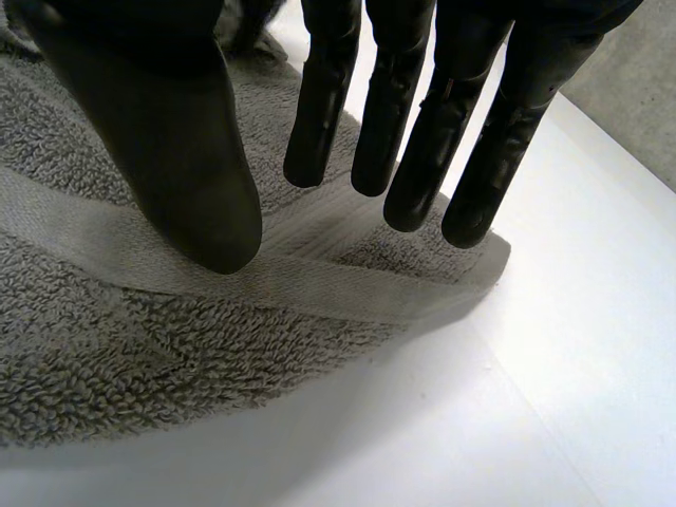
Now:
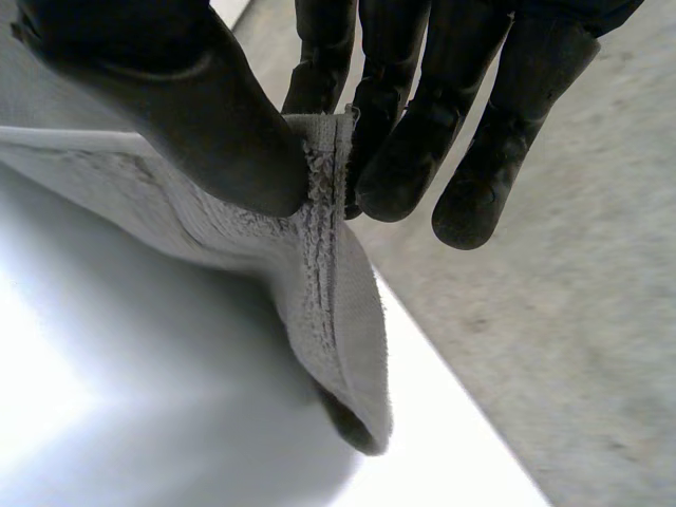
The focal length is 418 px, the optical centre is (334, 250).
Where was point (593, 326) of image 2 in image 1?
out of view
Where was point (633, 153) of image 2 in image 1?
out of view
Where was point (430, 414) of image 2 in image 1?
[670, 226]
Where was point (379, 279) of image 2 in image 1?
[586, 118]
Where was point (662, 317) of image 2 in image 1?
out of view
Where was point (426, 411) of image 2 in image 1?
[665, 223]
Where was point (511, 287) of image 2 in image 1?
out of view
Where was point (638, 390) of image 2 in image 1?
out of view
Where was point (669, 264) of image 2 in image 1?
out of view
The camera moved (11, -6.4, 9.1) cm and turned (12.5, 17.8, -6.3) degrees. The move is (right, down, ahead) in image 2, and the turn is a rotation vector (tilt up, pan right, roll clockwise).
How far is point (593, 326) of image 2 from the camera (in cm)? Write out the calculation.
In image 1: out of view, so can't triangulate
Estimated depth ≈ 49.5 cm
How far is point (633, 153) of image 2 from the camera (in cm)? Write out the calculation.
In image 1: out of view, so can't triangulate
Estimated depth ≈ 48.5 cm
